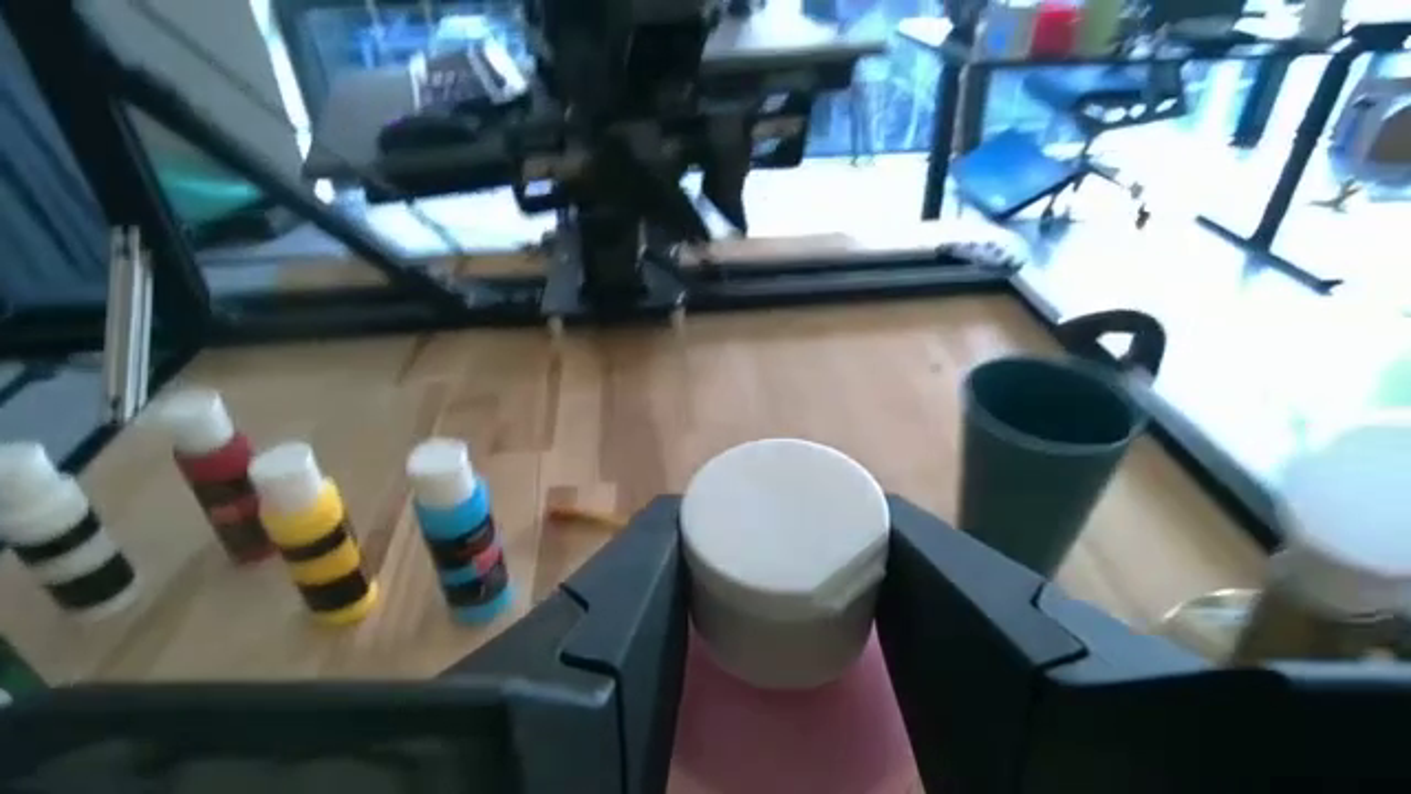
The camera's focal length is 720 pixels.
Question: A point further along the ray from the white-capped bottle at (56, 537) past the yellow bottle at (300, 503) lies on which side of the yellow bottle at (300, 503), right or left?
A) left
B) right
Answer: B)

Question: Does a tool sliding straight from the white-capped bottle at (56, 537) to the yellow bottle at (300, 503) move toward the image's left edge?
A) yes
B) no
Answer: B)

